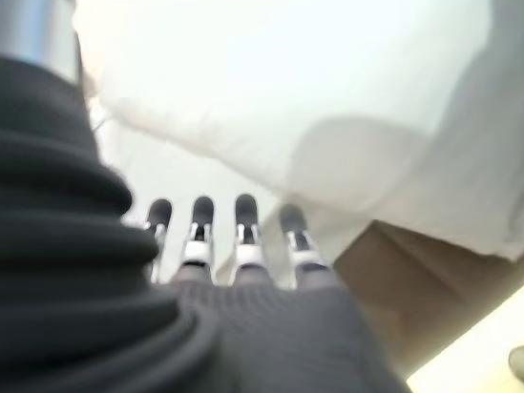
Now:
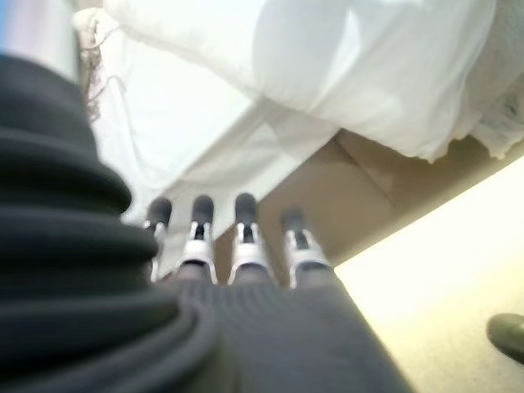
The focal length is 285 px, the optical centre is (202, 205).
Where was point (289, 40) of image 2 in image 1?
[328, 142]
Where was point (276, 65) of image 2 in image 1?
[315, 167]
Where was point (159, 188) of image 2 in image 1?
hidden
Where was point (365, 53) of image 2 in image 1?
[424, 155]
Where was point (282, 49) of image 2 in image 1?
[321, 151]
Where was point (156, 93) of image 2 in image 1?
[161, 186]
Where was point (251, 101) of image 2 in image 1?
[279, 199]
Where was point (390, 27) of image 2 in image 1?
[450, 127]
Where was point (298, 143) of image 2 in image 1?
[332, 234]
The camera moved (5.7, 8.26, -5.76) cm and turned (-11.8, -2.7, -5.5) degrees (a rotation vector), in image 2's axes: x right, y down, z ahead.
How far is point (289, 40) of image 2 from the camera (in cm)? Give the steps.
Match in image 1: (328, 142)
Lens distortion: small
Without the rotation = (328, 142) rotated by (11.8, 2.7, 5.5) degrees = (363, 89)
Disparity in x = 363 − 289 = 74 px
Pixels from centre = 363 − 202 = 161 px
Depth = (focal length × move right − pixels from centre × move ahead) / disparity = (285 × 5.7 − 161 × (-5.76)) / 74 = (1624.5 − (-927.36)) / 74 = 2551.86 / 74 = 34.5 cm
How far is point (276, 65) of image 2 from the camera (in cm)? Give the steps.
Match in image 1: (315, 167)
Lens distortion: small
Without the rotation = (315, 167) rotated by (11.8, 2.7, 5.5) degrees = (343, 116)
Disparity in x = 343 − 276 = 67 px
Pixels from centre = 343 − 202 = 141 px
Depth = (focal length × move right − pixels from centre × move ahead) / disparity = (285 × 5.7 − 141 × (-5.76)) / 67 = (1624.5 − (-812.16)) / 67 = 2436.66 / 67 = 36.4 cm
